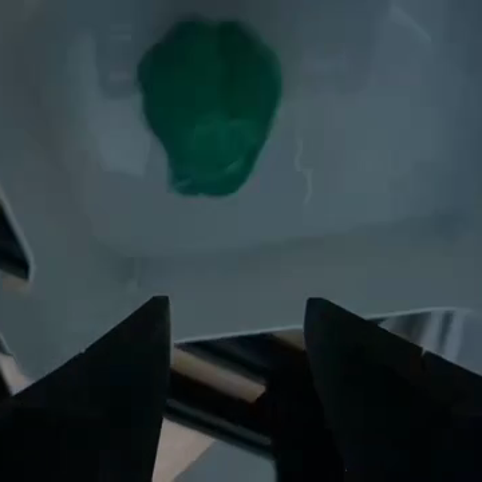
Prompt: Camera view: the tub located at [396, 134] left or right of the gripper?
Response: right

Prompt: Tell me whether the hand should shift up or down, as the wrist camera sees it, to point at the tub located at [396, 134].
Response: up

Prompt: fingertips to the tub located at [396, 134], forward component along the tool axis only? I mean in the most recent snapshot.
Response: 0.10 metres

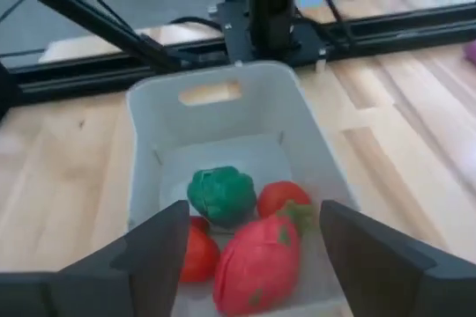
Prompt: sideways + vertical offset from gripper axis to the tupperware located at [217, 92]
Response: left 0.03 metres, up 0.01 metres

